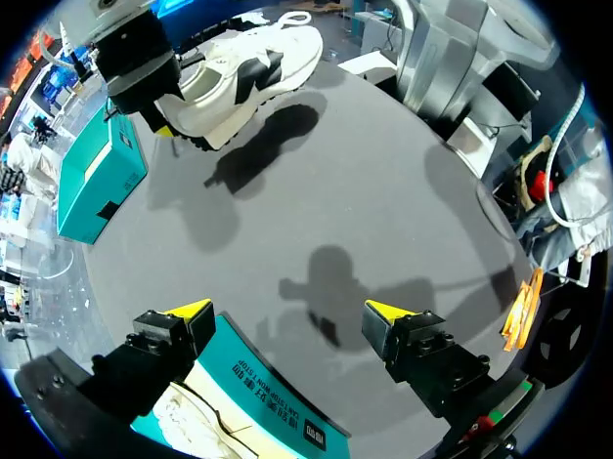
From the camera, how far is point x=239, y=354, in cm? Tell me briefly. In camera coordinates, point x=239, y=354 has a depth of 26.3 cm.
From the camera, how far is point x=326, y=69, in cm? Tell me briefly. In camera coordinates, point x=326, y=69 has a depth of 46.1 cm.
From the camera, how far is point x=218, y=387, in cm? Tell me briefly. In camera coordinates, point x=218, y=387 has a depth of 16.8 cm.
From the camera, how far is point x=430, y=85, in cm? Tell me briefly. In camera coordinates, point x=430, y=85 has a depth of 49.7 cm.
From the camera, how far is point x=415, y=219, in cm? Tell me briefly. In camera coordinates, point x=415, y=219 has a depth of 35.3 cm.
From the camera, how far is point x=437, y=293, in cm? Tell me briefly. In camera coordinates, point x=437, y=293 has a depth of 31.9 cm.
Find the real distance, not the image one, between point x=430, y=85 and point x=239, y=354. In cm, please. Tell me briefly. Point x=239, y=354 lies at a distance from point x=430, y=85 of about 91.8 cm.
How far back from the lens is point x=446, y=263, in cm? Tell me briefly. The distance between the lens and point x=446, y=263 is 33.1 cm.
